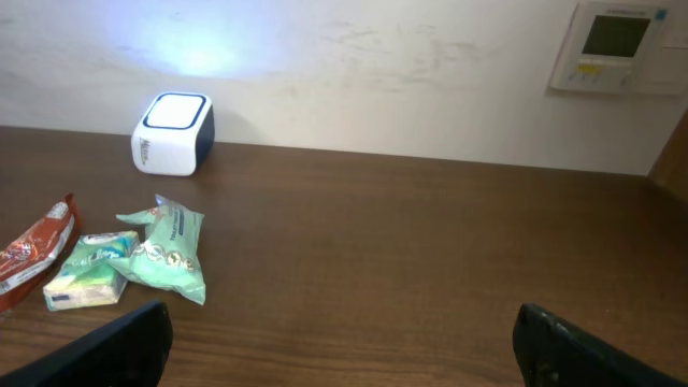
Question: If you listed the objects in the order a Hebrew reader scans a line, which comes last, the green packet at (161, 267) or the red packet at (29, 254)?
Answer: the red packet

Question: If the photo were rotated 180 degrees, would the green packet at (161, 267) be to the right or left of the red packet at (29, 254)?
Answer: left

